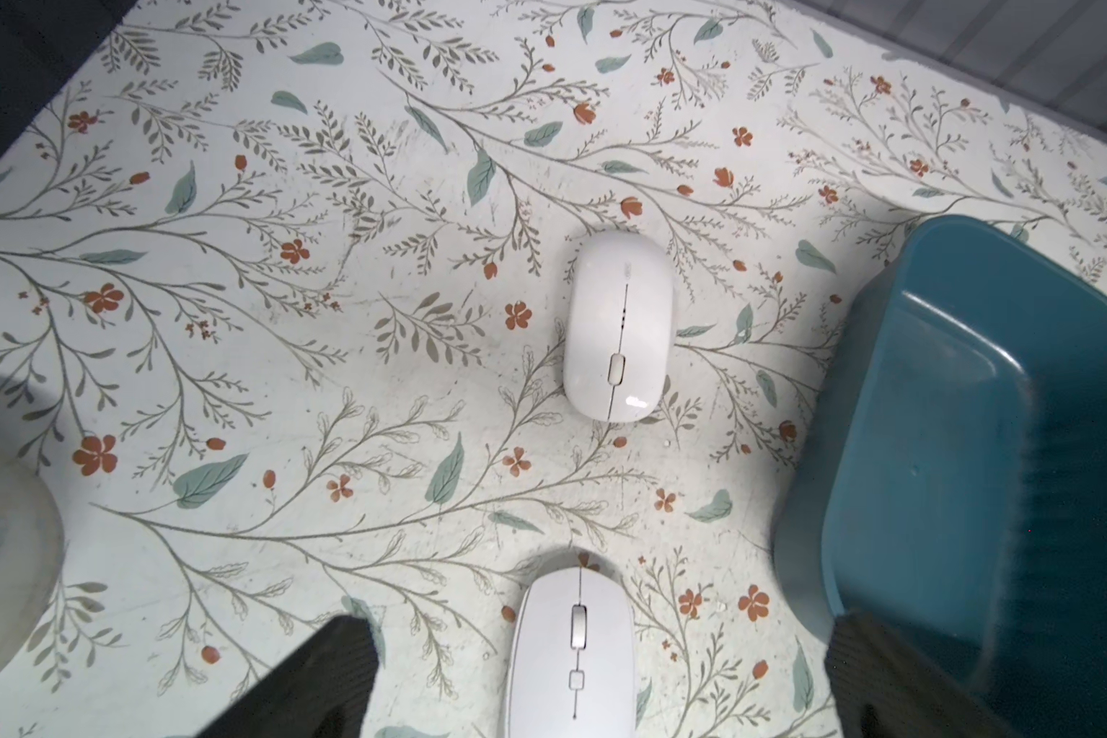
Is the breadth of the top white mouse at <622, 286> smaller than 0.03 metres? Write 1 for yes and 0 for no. 0
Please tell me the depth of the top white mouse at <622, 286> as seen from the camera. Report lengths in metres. ~0.266 metres
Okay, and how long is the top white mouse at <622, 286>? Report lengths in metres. ~0.101 metres
